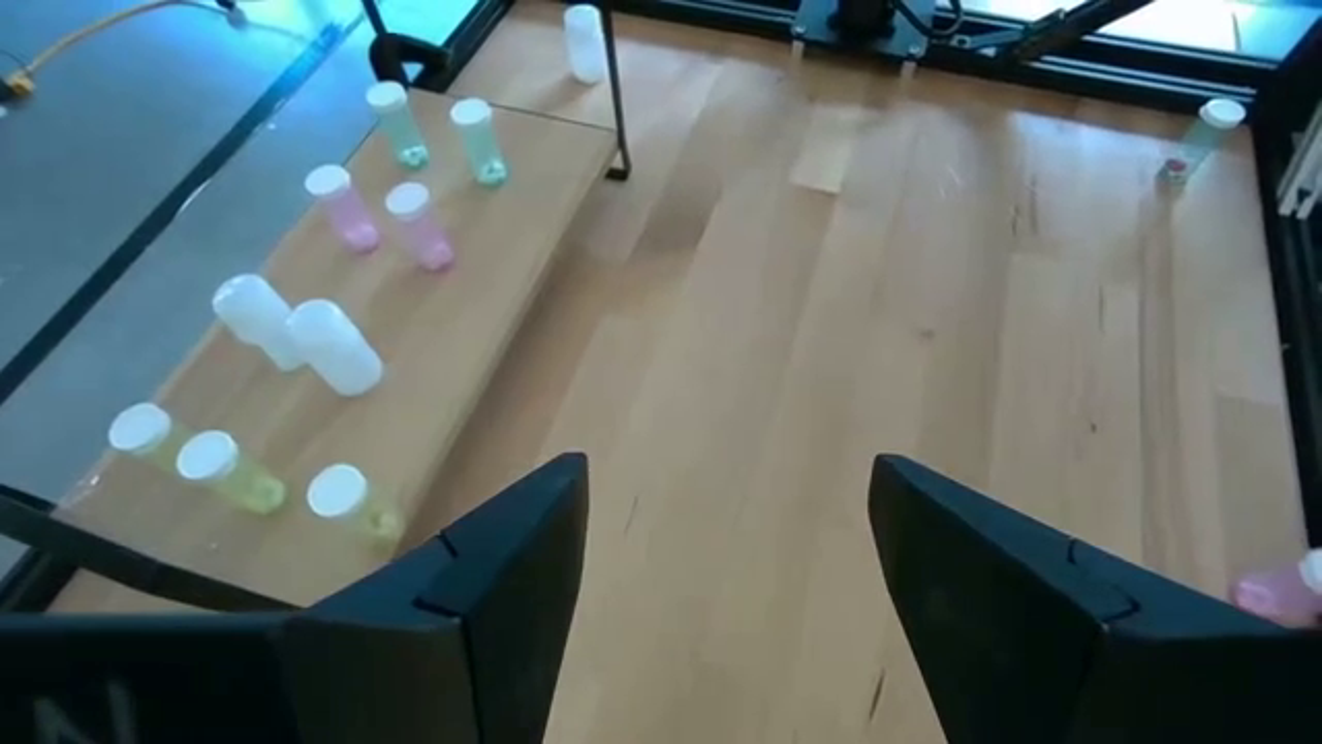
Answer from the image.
If the image's left-right axis were reversed, which side of the white cap @ (139, 426) would the pink bottle @ (410, 197) be on: right or left? Left
From the middle of the image, which direction, left or right, should a sideways sweep go so that it reaches the border having never met the white bottle @ (333, 344)? Right
With zero at the image's left edge, would a horizontal ruler reading at the pink bottle @ (410, 197) exceed one at the white cap @ (139, 426)? Yes
